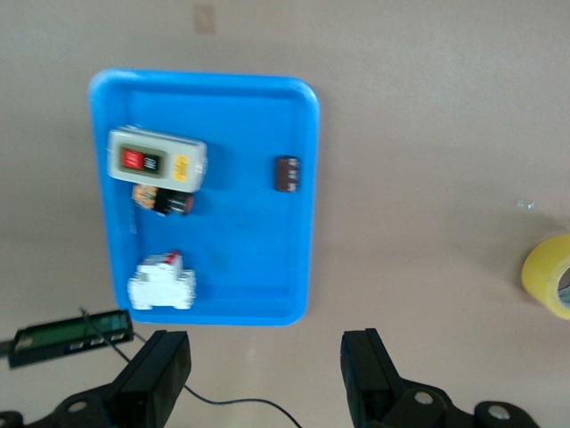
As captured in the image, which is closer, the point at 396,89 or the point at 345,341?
the point at 345,341

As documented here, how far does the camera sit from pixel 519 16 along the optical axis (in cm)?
39.8

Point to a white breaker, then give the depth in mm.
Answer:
(162, 284), 462 mm

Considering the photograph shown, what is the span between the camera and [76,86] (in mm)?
414

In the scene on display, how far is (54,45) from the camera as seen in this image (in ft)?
1.31

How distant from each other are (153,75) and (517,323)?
0.63m

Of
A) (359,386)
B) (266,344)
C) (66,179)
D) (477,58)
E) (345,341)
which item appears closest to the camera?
(359,386)

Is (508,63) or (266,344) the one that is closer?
(508,63)

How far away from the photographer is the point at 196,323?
1.609 ft

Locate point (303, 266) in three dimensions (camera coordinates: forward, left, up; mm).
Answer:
(466, -21, -65)

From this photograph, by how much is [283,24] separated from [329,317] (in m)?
0.41

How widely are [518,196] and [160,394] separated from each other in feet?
1.67

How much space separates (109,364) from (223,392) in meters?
0.19

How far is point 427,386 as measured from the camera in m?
0.11

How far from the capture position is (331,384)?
0.57 meters

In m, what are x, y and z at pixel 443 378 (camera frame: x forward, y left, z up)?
(0.573, -0.260, -0.269)

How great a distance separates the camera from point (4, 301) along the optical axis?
0.51 m

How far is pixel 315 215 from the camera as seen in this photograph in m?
0.47

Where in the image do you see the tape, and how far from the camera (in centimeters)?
[549,275], 46.2 centimeters
